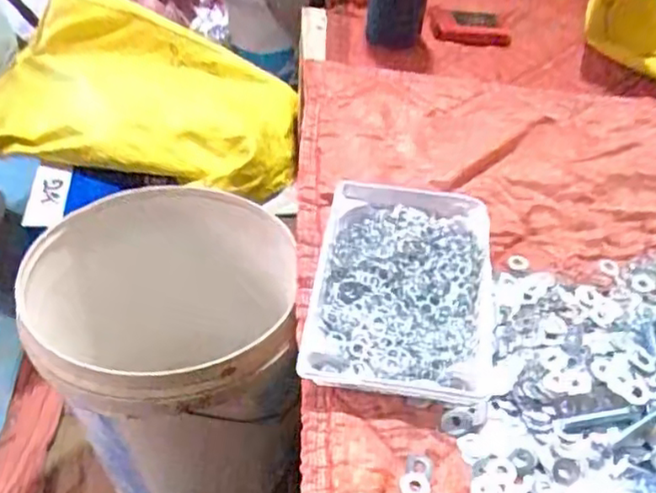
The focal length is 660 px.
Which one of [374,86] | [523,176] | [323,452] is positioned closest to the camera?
[323,452]

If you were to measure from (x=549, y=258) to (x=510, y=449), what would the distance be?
0.731 feet

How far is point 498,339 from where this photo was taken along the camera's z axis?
544 millimetres

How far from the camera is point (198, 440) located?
71.8cm

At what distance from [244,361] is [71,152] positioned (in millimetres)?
480

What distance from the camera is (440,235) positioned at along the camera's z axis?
2.044ft

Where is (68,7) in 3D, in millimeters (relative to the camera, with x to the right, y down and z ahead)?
(-363, -329, 1029)

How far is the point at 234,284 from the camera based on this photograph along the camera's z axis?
3.357ft

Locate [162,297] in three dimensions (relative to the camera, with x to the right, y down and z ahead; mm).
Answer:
(-264, 85, 1080)

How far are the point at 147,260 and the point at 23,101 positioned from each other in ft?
0.935

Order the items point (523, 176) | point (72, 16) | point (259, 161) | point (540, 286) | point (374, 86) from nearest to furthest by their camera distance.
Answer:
point (540, 286) → point (523, 176) → point (374, 86) → point (259, 161) → point (72, 16)

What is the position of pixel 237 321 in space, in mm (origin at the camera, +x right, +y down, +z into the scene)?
(-141, 122, 1054)

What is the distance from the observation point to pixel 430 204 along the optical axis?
654mm

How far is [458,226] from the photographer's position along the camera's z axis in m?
0.630

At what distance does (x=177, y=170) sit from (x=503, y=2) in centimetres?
49.6

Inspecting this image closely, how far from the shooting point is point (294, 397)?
717 millimetres

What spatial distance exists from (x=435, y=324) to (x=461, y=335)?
0.027 m

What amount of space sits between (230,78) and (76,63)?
0.233 m

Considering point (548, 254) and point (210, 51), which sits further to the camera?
point (210, 51)

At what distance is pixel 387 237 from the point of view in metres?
0.620

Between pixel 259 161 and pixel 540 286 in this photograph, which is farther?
pixel 259 161

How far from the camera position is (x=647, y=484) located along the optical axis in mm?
437
